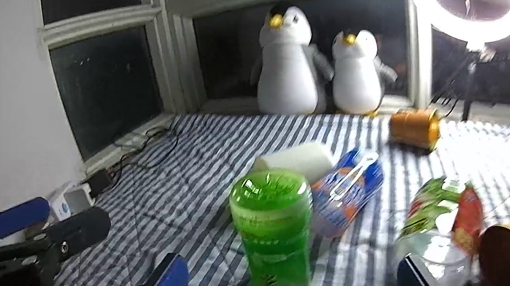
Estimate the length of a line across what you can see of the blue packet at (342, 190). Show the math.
True size ~ 5.8 cm
Endpoints: (324, 177), (363, 207)
Size in pixels = sqrt((363 - 324)**2 + (207 - 177)**2) = 49 px
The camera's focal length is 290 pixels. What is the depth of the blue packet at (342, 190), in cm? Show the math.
Depth = focal length * true size / size in pixels = 290 * 5.8 / 49 = 34.3 cm
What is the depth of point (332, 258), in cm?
30.3
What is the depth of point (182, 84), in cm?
85.3
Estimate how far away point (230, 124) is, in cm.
68.3
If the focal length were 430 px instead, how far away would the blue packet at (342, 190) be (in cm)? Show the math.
Depth = focal length * true size / size in pixels = 430 * 5.8 / 49 = 50.9 cm
